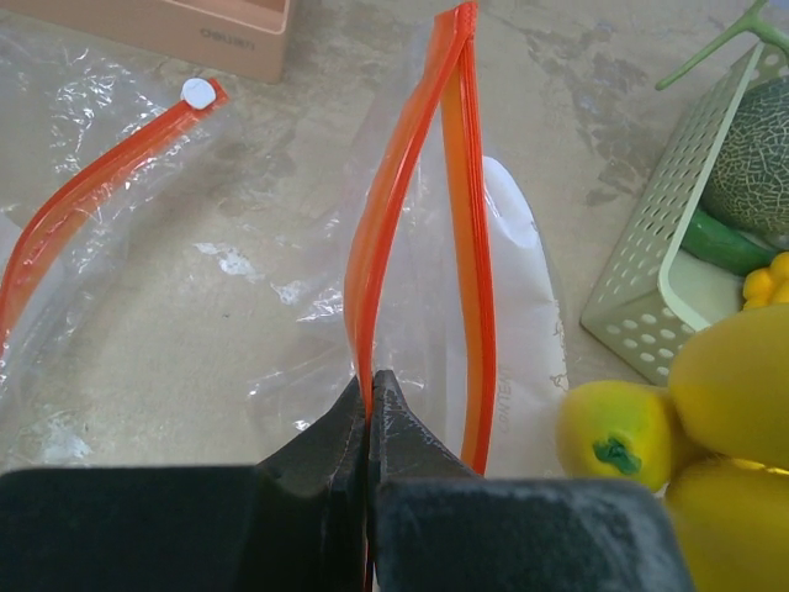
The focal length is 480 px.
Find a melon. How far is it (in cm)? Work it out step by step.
Position in the image: (746, 191)
Endpoints: (745, 94), (745, 230)
Size in the image = 230 − 94 = 136 px
Physical size ≈ 9.6 cm
Depth = focal length × physical size / size in the image = 480 × 9.6 / 136 = 33.9 cm
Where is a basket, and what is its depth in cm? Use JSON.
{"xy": [656, 295], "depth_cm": 25.5}
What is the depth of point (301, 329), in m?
0.274
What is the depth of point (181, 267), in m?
0.265
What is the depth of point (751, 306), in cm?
35.6
